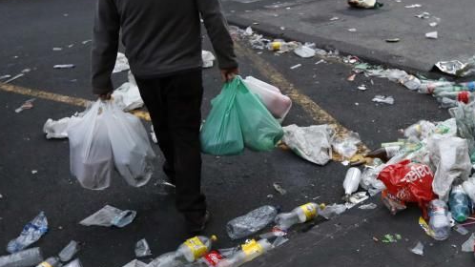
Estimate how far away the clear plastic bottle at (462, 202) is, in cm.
324.4
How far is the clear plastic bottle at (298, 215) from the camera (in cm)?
335.5
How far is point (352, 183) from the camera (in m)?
3.666
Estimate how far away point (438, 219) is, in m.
3.139
